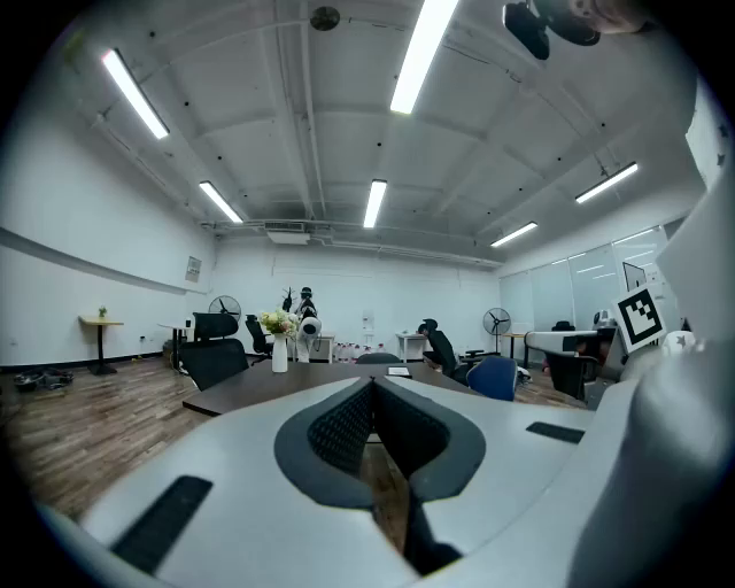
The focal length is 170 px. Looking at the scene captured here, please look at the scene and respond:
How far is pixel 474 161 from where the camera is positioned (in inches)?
84.93

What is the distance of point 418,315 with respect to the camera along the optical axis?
13.814 feet

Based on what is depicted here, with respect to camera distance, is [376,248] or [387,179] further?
[376,248]

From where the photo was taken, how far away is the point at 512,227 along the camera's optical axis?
3905 millimetres

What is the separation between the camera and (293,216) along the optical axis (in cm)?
378.7

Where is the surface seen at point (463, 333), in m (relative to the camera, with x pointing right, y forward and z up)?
(2.561, 4.275, -1.110)

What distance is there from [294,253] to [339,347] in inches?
99.71

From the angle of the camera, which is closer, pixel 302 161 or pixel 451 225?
pixel 302 161

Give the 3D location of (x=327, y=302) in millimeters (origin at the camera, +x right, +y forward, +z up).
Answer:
(-945, 3997, -237)

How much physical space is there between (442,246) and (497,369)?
13.658 feet

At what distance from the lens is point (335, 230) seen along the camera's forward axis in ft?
13.62

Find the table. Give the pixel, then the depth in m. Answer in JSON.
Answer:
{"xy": [248, 389], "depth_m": 0.606}

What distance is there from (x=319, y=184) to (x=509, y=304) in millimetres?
5621

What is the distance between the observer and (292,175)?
2470 millimetres

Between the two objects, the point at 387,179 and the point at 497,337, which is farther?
the point at 497,337

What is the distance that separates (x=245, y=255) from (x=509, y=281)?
24.052 feet

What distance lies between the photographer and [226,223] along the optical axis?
3.21 metres

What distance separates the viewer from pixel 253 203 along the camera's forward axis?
3129mm
